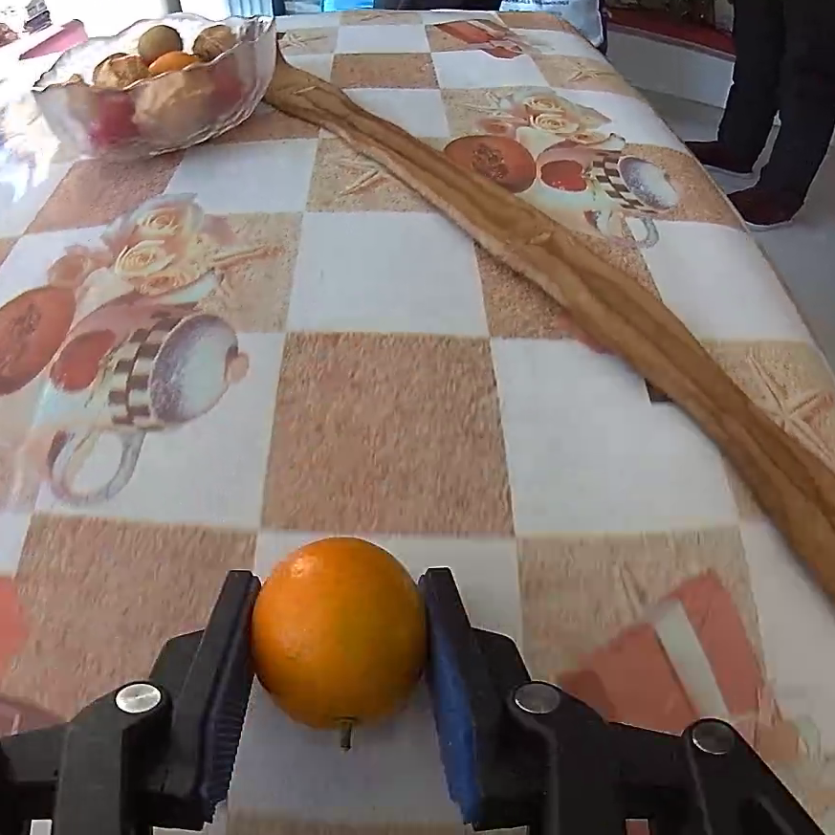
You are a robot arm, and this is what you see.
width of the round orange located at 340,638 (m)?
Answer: Best guess: 0.031 metres.
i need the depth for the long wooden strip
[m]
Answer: The camera is 0.114 metres from the long wooden strip.
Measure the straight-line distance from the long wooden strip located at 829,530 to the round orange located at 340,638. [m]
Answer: The distance is about 0.131 metres.
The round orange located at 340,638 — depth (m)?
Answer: 0.090 metres from the camera.
